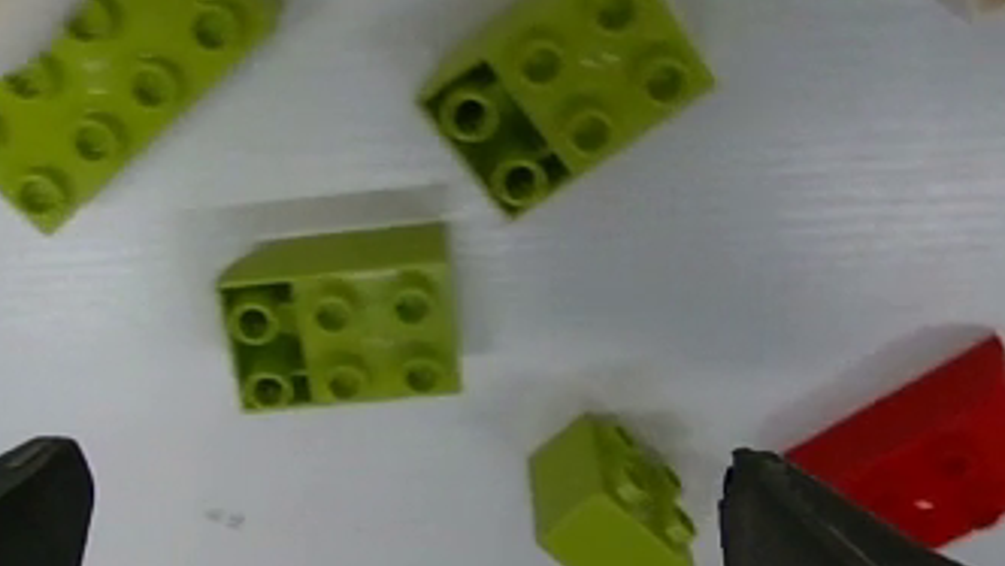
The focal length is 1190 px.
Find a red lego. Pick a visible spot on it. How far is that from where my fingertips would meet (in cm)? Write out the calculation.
Where the fingertips would meet: at (390, 474), depth: about 14.9 cm
Red lego: at (955, 449), depth: about 25.4 cm
Ahead = object depth - fingertip depth = 25.4 - 14.9 = 10.5 cm
Right of the fingertips: about 11.7 cm
Down from the fingertips: about 0.7 cm
Straight-line distance = sqrt(ahead^2 + right^2 + down^2) = sqrt(10.5^2 + 11.7^2 + 0.7^2) = 15.7 cm
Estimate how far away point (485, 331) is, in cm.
26.3
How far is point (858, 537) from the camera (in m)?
0.11
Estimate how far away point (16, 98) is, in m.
0.21
